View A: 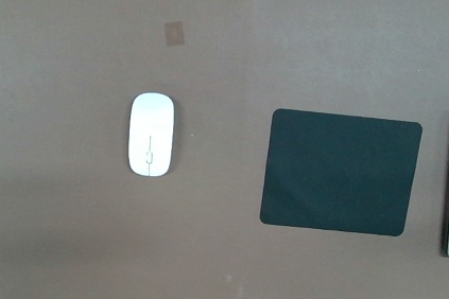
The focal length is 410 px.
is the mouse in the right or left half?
left
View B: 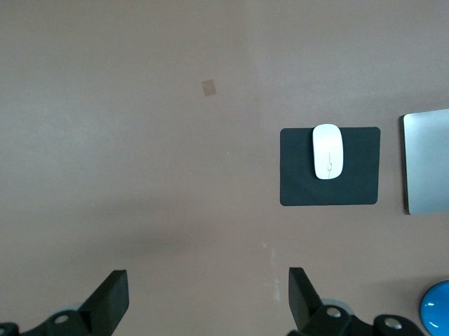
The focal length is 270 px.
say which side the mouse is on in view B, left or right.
right
